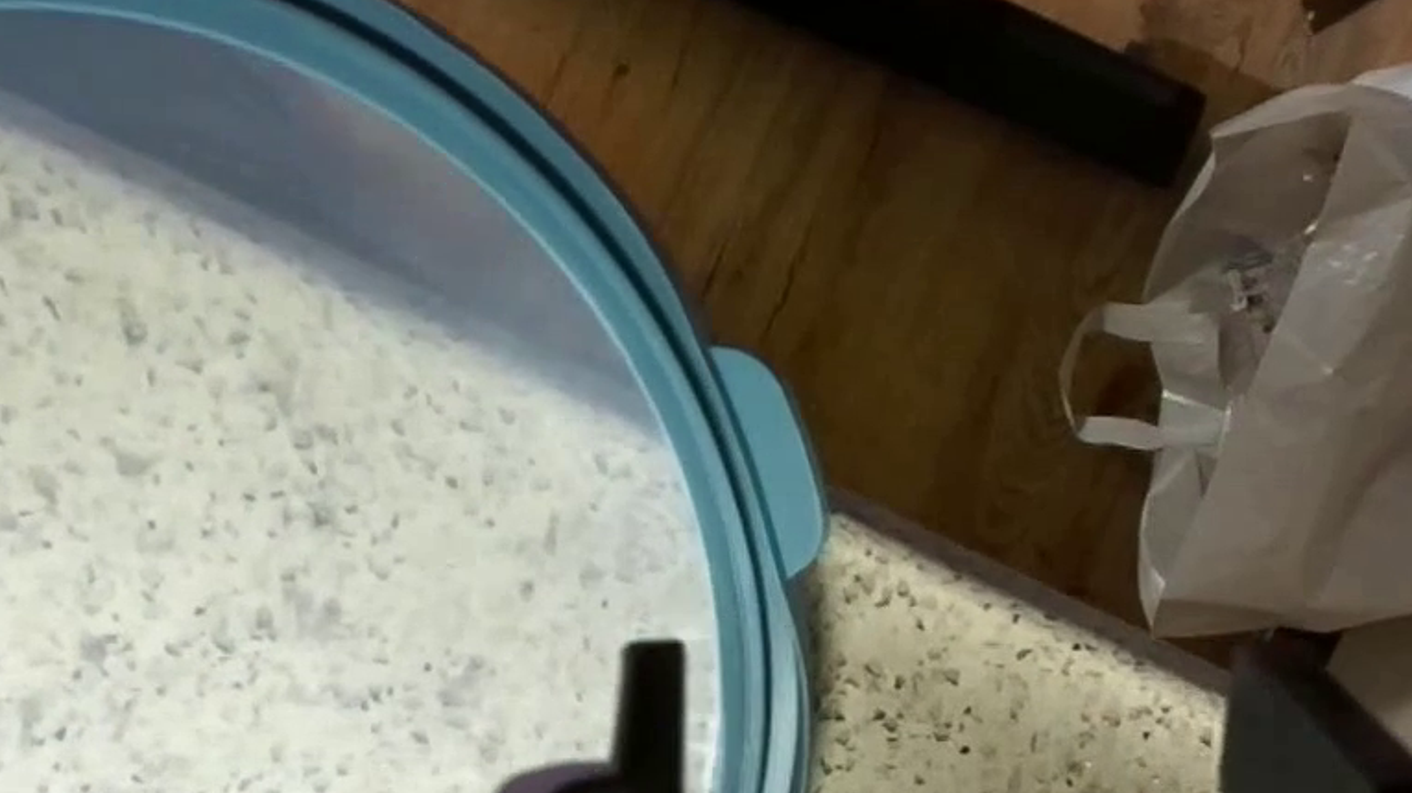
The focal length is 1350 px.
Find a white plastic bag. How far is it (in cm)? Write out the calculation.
Pixel: (1340, 310)
Opposite edges: (1271, 102), (1386, 617)
Size in the image = sqrt((1386 - 1271)^2 + (617 - 102)^2) = 528 px
True size ≈ 34.6 cm
Depth = focal length * true size / size in the image = 1350 * 34.6 / 528 = 88.5 cm
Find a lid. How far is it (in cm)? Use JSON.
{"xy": [150, 439], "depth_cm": 27.2}
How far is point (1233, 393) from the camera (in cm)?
100.4
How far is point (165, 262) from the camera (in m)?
0.268
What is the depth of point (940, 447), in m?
1.142
